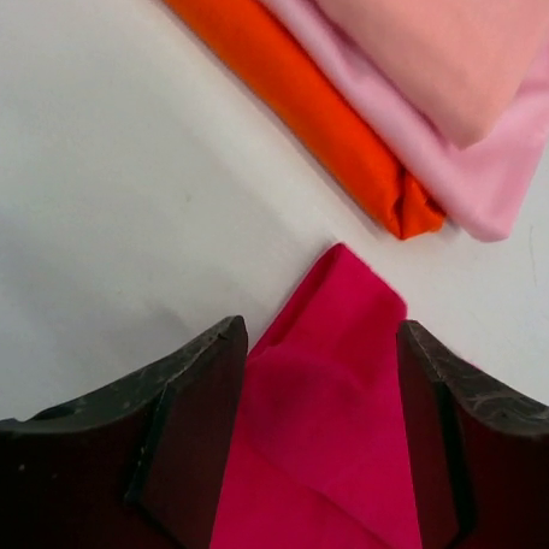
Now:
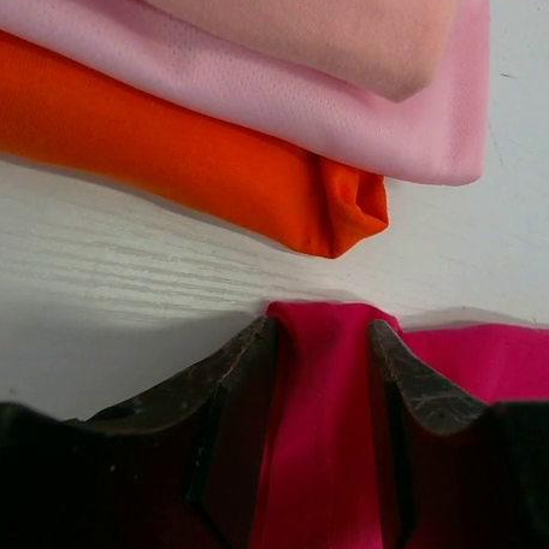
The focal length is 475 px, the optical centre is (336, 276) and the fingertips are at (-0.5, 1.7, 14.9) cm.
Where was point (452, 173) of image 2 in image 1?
[486, 224]
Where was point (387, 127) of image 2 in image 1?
[452, 171]
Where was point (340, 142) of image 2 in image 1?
[421, 166]
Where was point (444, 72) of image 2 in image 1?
[500, 163]
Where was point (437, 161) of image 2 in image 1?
[479, 209]
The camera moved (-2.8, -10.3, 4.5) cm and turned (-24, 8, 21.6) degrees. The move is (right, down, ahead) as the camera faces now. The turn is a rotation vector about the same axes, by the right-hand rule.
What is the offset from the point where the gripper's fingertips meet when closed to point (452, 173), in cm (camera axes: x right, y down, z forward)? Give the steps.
Same point in image 1: (486, 224)
Lens distortion: small
Corrected for the turn = (486, 224) rotated by (24, -8, -21.6) degrees = (361, -41)
Shift in y = -41 − 173 = -214 px
Pixels from centre = -41 − 276 = -317 px
Depth = (focal length × move down − pixels from centre × move ahead) ÷ shift = (475 × (-10.3) − (-317) × 4.5) ÷ (-214) = (-4892.5 − (-1426.5)) ÷ (-214) = -3466 ÷ (-214) = 16.2 cm
Right of the camera = (x − centre x) × depth ÷ focal length = (452 − 336) × 16.2 ÷ 475 = 4.0 cm
Down from the camera = (y − centre y) × depth ÷ focal length = (173 − 276) × 16.2 ÷ 475 = -3.5 cm
Offset = (right, down, depth) − fingertips = (4.0, -3.5, 16.2) − (-0.5, 1.7, 14.9) = (4.5, -5.2, 1.3) cm
Would the fingertips close on that exact spot? no
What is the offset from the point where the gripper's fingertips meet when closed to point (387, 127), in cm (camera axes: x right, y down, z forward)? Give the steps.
Same point in image 1: (452, 171)
Lens distortion: small
Corrected for the turn = (452, 171) rotated by (24, -8, -21.6) degrees = (304, -99)
Shift in y = -99 − 127 = -226 px
Pixels from centre = -99 − 276 = -375 px
Depth = (focal length × move down − pixels from centre × move ahead) ÷ shift = (475 × (-10.3) − (-375) × 4.5) ÷ (-226) = (-4892.5 − (-1687.5)) ÷ (-226) = -3205 ÷ (-226) = 14.2 cm
Right of the camera = (x − centre x) × depth ÷ focal length = (387 − 336) × 14.2 ÷ 475 = 1.5 cm
Down from the camera = (y − centre y) × depth ÷ focal length = (127 − 276) × 14.2 ÷ 475 = -4.5 cm
Offset = (right, down, depth) − fingertips = (1.5, -4.5, 14.2) − (-0.5, 1.7, 14.9) = (2.0, -6.2, -0.7) cm
Would the fingertips close on that exact spot? no
